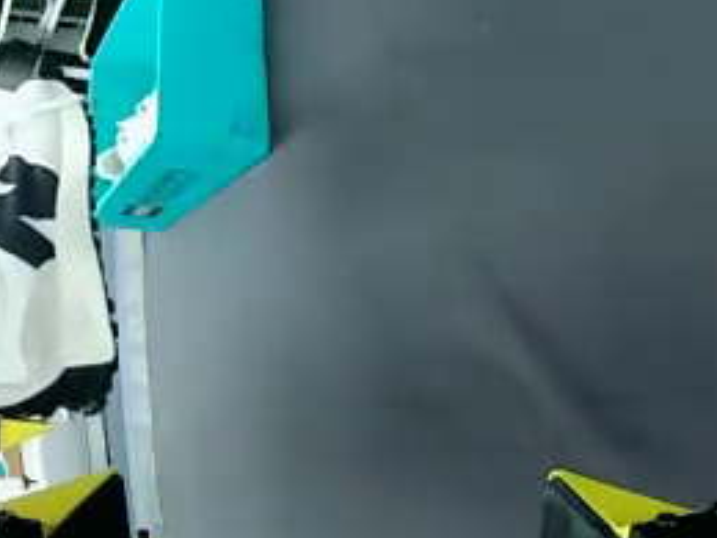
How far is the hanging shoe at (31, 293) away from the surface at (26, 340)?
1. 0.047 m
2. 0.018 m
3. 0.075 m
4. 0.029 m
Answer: 4
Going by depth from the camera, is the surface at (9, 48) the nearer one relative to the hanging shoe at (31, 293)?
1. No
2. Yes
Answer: 1
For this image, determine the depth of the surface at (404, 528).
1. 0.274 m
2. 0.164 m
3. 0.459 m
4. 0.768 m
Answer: 3
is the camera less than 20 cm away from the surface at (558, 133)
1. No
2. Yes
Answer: 1
